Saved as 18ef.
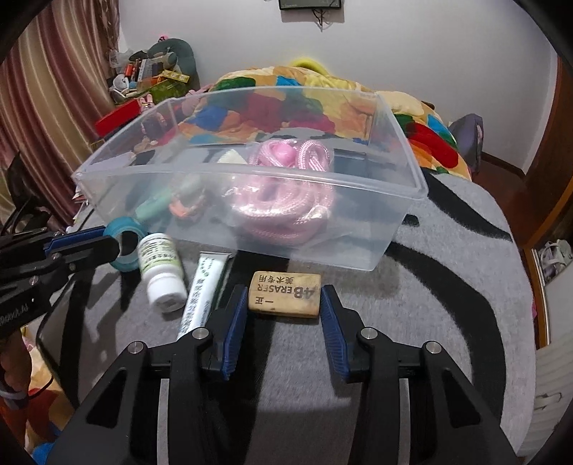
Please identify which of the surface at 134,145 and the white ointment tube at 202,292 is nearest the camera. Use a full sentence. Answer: For the surface at 134,145 versus the white ointment tube at 202,292, closer to the camera is the white ointment tube at 202,292.
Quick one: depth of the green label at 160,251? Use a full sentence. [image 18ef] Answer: In camera coordinates, the green label at 160,251 has a depth of 0.129 m.
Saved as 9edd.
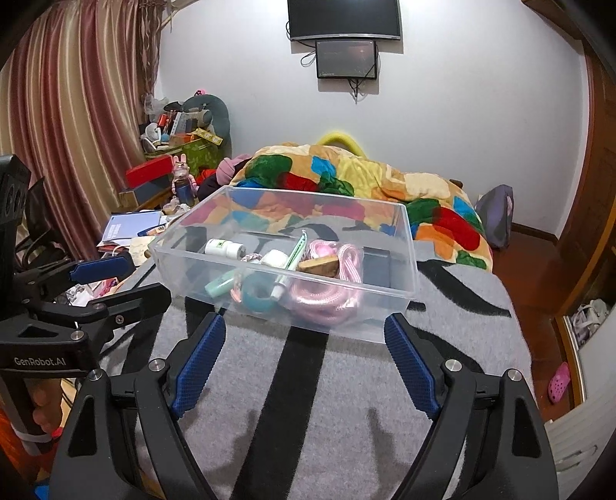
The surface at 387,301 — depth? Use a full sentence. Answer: The surface at 387,301 lies at roughly 0.168 m from the camera.
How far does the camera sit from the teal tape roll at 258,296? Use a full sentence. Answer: The depth at the teal tape roll at 258,296 is 0.207 m.
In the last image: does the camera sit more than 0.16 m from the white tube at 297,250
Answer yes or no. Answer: yes
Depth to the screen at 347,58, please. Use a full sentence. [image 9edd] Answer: From where the picture was taken, the screen at 347,58 is about 1.093 m away.
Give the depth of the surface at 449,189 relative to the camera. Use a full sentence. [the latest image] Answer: The depth of the surface at 449,189 is 0.707 m.
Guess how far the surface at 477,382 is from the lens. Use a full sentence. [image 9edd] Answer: The camera's distance to the surface at 477,382 comes out to 0.059 m.
